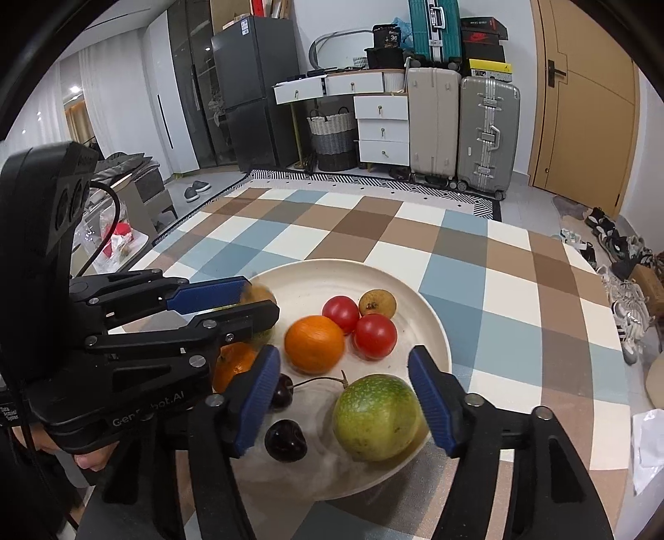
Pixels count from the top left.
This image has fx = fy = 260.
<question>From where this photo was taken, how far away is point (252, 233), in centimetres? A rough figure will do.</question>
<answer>39</answer>
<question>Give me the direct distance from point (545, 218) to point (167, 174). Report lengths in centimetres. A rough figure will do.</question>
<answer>456</answer>
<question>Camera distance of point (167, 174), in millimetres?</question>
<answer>2906</answer>
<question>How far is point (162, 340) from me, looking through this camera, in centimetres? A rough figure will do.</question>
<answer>8</answer>
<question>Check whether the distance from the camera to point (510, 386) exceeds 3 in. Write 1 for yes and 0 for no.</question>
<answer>1</answer>
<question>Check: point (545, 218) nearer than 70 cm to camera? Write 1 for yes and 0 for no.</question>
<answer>0</answer>
